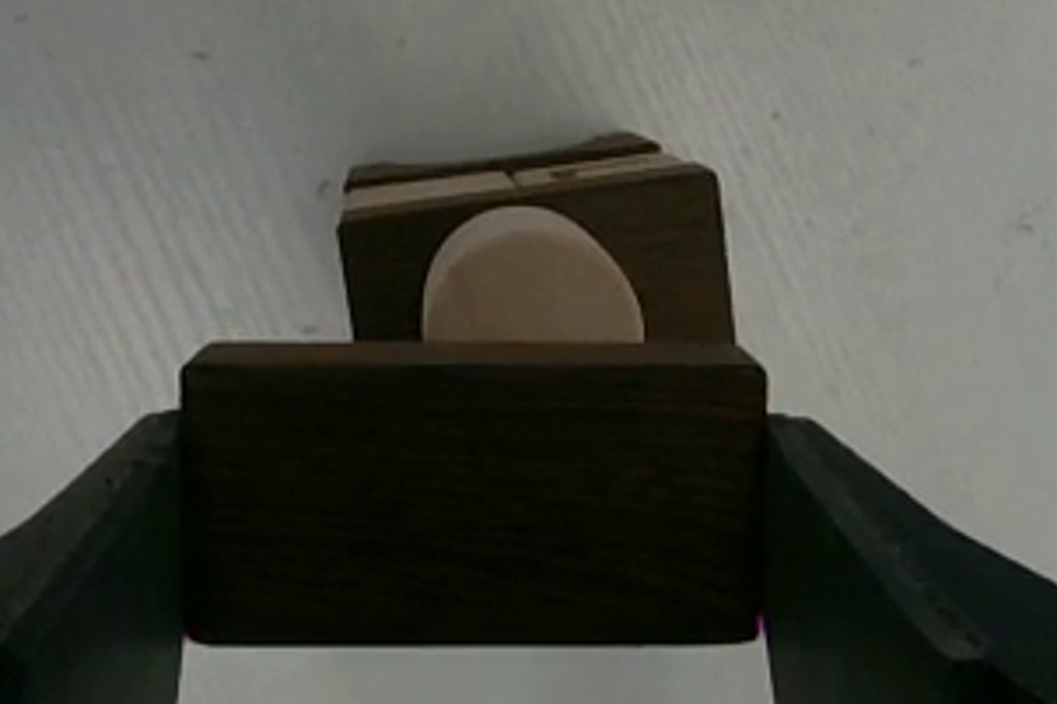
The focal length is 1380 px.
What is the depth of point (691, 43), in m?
0.276
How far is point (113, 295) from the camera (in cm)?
27.7
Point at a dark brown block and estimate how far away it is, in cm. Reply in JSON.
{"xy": [652, 204], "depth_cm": 20.7}
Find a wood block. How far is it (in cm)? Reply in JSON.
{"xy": [400, 488], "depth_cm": 13.3}
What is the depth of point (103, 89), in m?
0.271
